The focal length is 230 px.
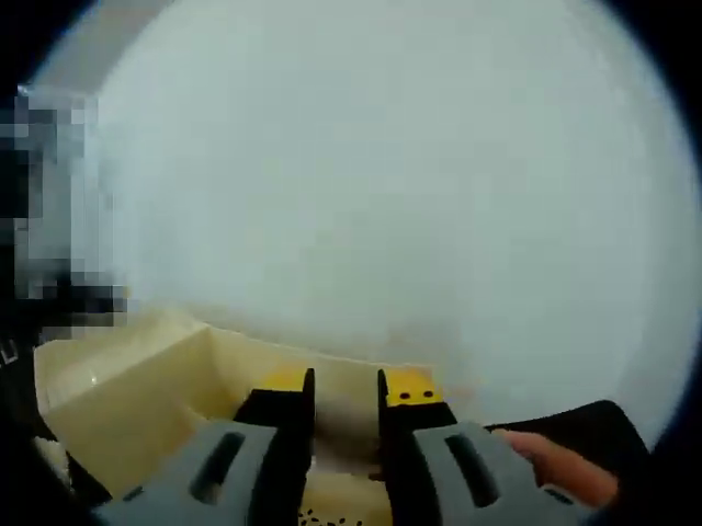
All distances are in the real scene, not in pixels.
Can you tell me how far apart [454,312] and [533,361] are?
134mm

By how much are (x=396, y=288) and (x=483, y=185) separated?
0.428 ft

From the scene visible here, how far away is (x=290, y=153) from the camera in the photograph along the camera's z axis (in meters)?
0.22

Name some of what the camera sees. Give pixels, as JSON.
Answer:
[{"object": "cream open drawer", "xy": [132, 384]}]

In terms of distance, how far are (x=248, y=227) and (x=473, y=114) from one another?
271 millimetres

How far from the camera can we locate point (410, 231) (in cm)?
20.5

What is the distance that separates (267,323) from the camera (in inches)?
10.04

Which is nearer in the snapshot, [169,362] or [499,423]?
[169,362]

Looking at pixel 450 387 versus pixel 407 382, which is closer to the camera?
pixel 407 382

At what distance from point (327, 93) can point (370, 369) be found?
273 millimetres

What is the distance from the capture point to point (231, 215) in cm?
24.6

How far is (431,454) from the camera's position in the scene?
4.3 cm

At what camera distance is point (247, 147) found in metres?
0.23

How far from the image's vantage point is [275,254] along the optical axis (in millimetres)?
239

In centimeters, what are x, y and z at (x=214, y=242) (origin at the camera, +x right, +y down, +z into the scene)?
(-17.2, -2.6, 25.8)

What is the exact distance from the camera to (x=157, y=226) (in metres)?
0.28

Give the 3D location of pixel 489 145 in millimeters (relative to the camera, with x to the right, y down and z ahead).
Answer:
(136, -115, 173)
